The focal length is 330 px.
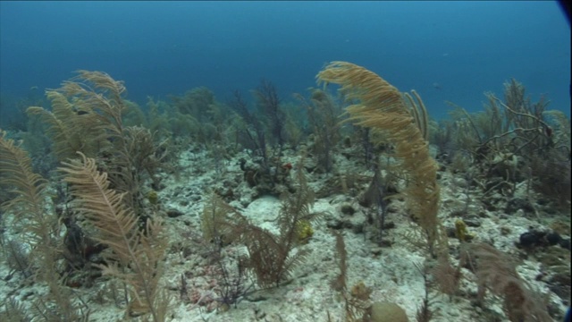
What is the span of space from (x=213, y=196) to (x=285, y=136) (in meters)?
5.74

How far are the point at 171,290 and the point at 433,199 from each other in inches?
124

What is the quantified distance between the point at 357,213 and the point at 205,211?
7.55ft

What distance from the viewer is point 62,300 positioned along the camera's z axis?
3.24m

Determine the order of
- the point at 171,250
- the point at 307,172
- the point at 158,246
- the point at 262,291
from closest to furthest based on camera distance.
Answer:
the point at 158,246
the point at 262,291
the point at 171,250
the point at 307,172

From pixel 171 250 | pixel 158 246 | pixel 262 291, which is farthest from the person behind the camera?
pixel 171 250

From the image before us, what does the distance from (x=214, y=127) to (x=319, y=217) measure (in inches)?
284

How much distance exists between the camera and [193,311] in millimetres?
3393

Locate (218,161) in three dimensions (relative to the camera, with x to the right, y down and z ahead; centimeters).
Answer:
(-164, 1, 803)

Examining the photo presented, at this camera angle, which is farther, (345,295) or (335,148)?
(335,148)

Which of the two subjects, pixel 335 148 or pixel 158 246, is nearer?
pixel 158 246

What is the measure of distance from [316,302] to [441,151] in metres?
5.69

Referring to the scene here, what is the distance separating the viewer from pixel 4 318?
3.28m

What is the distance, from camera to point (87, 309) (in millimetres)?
3512

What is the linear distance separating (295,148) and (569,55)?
755cm

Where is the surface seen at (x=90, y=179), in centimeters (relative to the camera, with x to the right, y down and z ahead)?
(-155, 15, 263)

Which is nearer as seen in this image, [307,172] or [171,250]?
[171,250]

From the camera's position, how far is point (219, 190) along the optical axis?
6359 mm

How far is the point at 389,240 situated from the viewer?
436 cm

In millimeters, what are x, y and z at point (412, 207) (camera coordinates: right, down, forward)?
(1492, 553, 3900)

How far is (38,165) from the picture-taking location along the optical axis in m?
8.07

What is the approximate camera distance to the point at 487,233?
4340 millimetres

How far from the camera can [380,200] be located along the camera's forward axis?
4.50 metres
